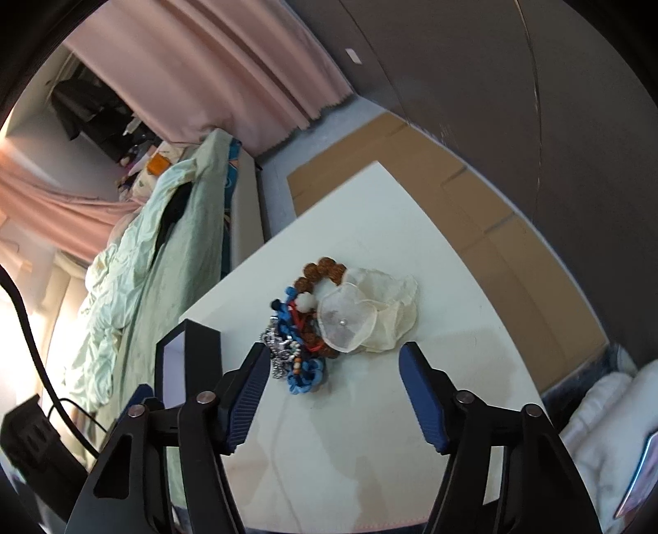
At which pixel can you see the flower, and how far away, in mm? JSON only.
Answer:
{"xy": [366, 314], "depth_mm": 196}

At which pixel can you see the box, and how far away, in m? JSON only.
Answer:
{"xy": [185, 370], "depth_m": 0.248}

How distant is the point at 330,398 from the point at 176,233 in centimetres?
71.4

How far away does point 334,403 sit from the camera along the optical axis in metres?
0.203

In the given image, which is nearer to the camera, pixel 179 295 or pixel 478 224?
pixel 179 295

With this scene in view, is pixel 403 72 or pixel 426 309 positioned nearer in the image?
pixel 426 309

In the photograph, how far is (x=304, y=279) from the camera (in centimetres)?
25.9

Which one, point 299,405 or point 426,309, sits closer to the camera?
point 426,309

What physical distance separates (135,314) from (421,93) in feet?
3.955

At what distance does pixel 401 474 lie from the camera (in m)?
0.145

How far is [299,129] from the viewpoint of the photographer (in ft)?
5.028

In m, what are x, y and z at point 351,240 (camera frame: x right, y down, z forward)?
(0.020, -0.046, 0.265)

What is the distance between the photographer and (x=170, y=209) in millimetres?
692

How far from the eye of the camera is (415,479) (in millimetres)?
138

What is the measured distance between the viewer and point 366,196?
279 millimetres

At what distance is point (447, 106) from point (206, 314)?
83.3 cm

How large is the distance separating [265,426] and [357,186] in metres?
0.293

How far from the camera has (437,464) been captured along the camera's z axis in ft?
0.445

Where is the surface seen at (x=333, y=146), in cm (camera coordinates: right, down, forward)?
(0.3, -72.6, 120.4)
